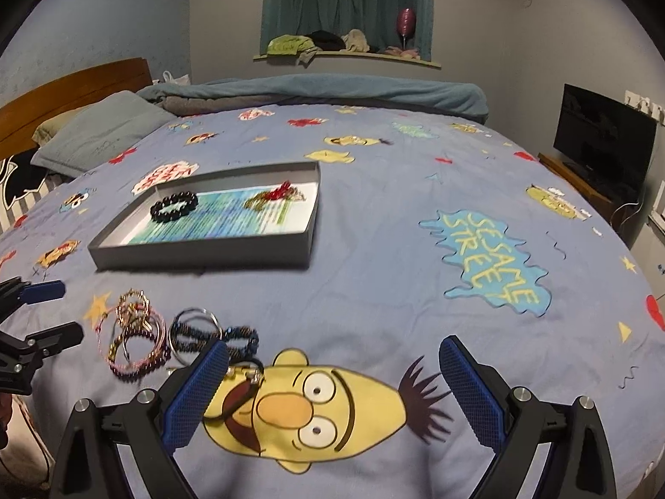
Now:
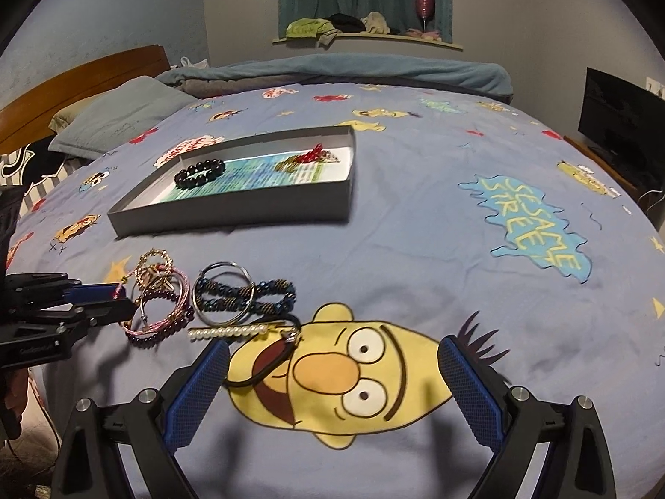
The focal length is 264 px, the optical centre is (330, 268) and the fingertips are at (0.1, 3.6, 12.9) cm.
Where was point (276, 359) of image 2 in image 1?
[242, 398]
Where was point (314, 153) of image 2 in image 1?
[282, 190]
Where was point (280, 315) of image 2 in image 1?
[245, 358]
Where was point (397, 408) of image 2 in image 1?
[345, 441]
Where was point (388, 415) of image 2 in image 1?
[338, 447]
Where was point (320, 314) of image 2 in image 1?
[280, 358]
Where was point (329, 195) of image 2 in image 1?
[290, 243]
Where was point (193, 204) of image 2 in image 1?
[166, 247]
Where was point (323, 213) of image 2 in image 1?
[286, 259]
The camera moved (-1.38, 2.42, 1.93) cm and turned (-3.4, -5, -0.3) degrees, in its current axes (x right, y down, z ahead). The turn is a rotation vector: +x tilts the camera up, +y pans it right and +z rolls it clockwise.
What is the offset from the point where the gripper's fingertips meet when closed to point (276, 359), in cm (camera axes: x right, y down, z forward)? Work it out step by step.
Same point in image 1: (242, 398)
Lens distortion: too large to triangulate
Depth: about 14.5 cm
Right of the camera: about -3.1 cm
Down from the camera: about 5.3 cm
From the fingertips = (right, down, depth) - fingertips = (-3.1, 5.3, 14.5) - (0.1, 3.6, 12.9) = (-3.2, 1.7, 1.6) cm
Is that point where the fingertips would close? no
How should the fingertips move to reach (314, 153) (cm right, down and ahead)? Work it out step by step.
Same point in image 1: (282, 190)
Lens distortion: too large to triangulate
Depth: about 32.3 cm
Right of the camera: about -2.1 cm
Down from the camera: about -15.0 cm
From the fingertips = (right, down, depth) - fingertips = (-2.1, -15.0, 32.3) - (0.1, 3.6, 12.9) = (-2.2, -18.6, 19.4) cm
Is that point where the fingertips would close? no
